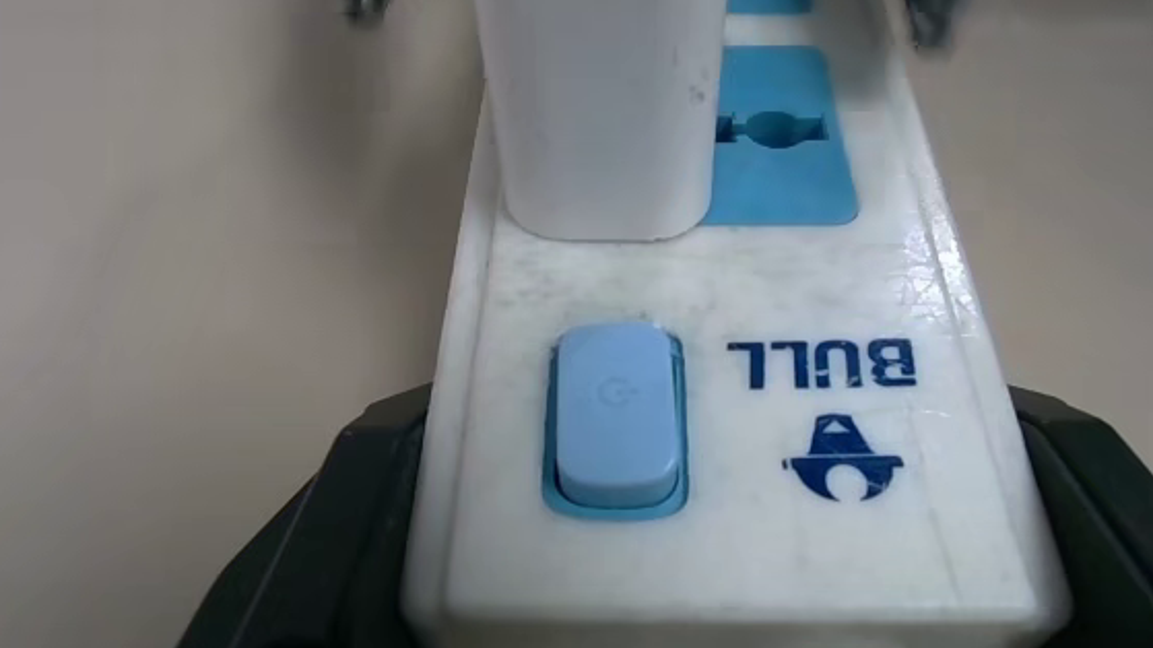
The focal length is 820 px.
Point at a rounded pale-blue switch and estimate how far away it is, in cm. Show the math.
Position in the image: (615, 419)
Edges: (555, 415), (677, 415)
Apparent size = 677 − 555 = 122 px
Real size ≈ 1.1 cm
Distance from the camera = focal length × real size ÷ apparent size = 820 × 1.1 ÷ 122 = 7.4 cm
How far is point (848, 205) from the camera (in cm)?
9.1
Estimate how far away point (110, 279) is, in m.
0.121
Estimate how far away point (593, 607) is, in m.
0.066
